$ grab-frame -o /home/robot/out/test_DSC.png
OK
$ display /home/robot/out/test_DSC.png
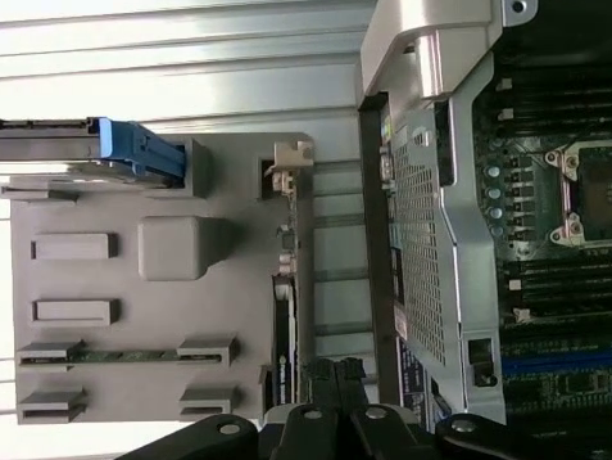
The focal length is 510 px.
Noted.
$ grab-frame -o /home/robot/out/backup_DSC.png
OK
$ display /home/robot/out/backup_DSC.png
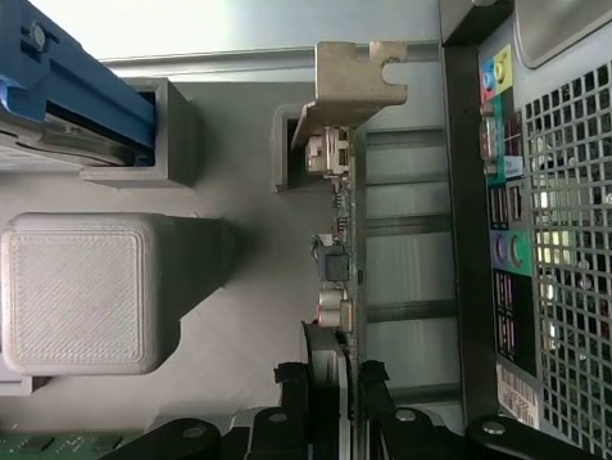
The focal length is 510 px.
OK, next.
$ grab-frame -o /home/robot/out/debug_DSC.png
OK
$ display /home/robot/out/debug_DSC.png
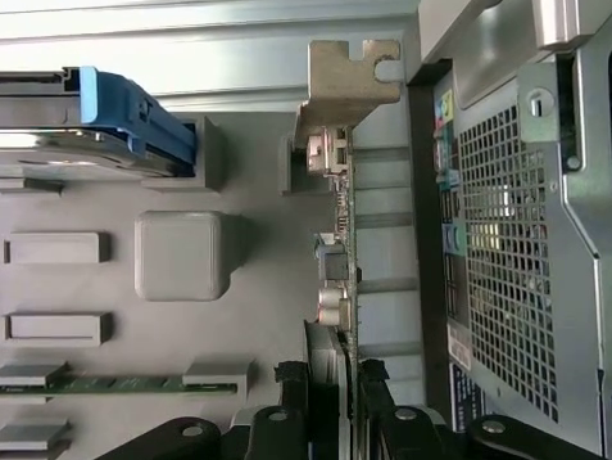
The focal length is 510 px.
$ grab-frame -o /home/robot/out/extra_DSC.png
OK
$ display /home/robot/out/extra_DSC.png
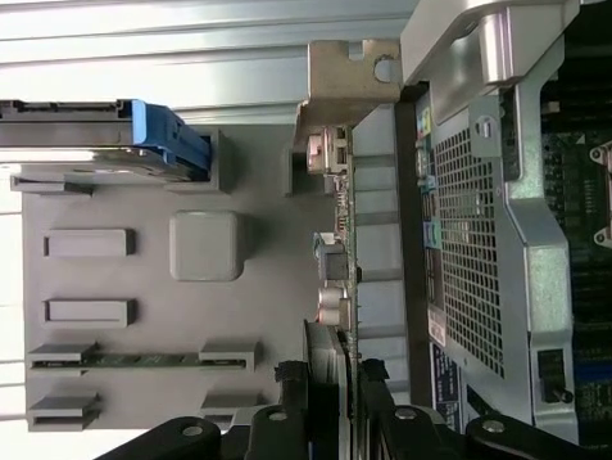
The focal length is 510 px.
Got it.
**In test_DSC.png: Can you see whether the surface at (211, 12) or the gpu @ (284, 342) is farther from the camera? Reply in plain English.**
It would be the surface at (211, 12).

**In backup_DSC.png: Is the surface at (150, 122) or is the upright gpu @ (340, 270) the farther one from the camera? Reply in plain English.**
The surface at (150, 122).

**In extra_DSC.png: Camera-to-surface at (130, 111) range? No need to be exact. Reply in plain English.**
Roughly 19 cm from the viewpoint.

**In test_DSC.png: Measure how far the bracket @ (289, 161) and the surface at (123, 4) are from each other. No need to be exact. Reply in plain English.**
Approximately 22 cm.

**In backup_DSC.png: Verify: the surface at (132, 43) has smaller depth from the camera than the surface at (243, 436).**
No.

